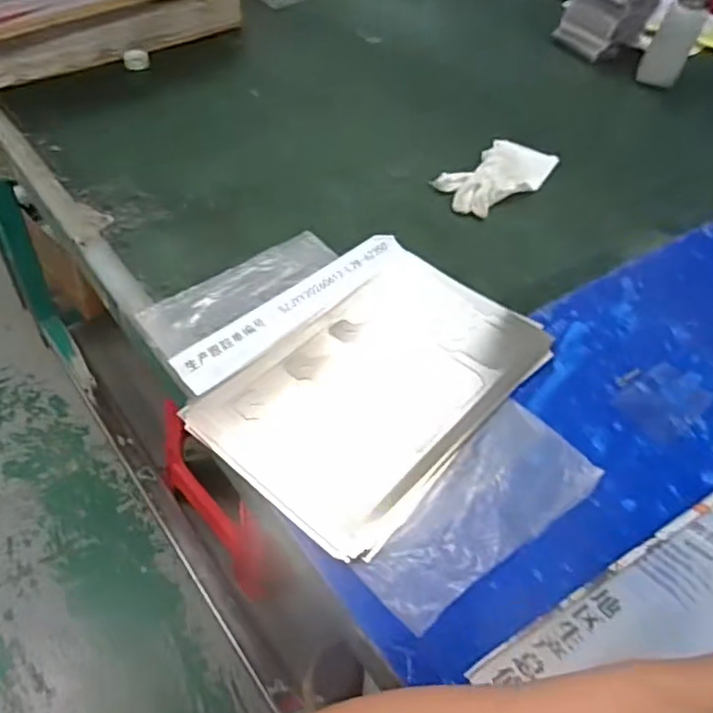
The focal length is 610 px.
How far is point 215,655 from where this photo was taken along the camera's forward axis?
1.088 meters

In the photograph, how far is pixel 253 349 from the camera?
575mm

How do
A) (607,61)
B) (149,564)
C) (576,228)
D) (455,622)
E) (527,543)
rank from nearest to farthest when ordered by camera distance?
(455,622) < (527,543) < (576,228) < (607,61) < (149,564)

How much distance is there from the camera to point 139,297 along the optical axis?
1.962 ft

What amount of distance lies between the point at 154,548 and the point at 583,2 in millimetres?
1213

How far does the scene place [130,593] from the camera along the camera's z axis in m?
1.133

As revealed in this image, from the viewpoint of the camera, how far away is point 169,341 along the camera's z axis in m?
0.570

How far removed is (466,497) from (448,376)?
0.115 m

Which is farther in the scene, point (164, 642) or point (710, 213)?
point (164, 642)

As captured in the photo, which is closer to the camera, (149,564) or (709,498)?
(709,498)

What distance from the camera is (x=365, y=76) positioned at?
92.9 cm

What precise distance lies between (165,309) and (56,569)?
2.749 ft

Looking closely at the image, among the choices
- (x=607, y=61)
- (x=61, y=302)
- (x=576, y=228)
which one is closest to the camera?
(x=576, y=228)

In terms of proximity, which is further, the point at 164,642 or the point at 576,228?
the point at 164,642

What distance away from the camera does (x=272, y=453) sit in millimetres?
501

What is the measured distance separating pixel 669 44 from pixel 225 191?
2.212ft

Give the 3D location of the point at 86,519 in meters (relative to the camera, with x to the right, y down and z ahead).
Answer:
(-0.577, 0.349, 1.212)

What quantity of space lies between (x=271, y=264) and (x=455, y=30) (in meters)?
0.597

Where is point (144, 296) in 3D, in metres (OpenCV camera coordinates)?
(-0.219, -0.060, 0.600)

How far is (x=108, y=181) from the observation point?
709 millimetres

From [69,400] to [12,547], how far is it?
368 mm

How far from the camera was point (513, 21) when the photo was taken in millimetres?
1064

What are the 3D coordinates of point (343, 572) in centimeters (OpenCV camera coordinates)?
(-1.3, 16.0, 44.6)
